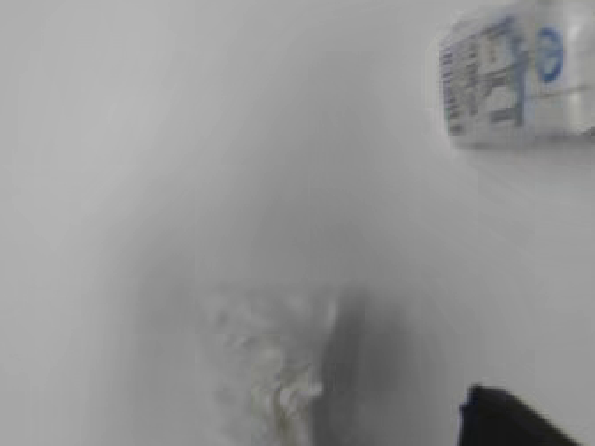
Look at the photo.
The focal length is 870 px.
Camera-to-point at x=192, y=406 range?
A. 32.8 cm
B. 86.0 cm
C. 139.2 cm
D. 53.2 cm
A
Looking at this photo, what's the depth of the point at x=103, y=62?
A. 80.7 cm
B. 50.7 cm
C. 31.8 cm
C
How far away from the viewer does the point at x=555, y=301 sit?
A. 164.1 cm
B. 34.2 cm
C. 74.9 cm
D. 359.5 cm
B
